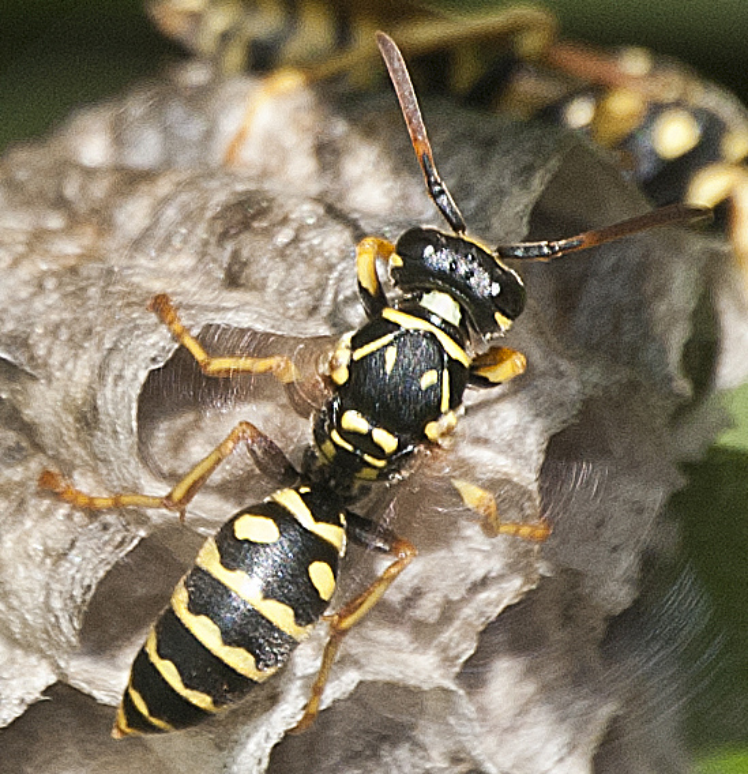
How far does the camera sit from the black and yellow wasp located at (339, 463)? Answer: The depth is 47 mm.
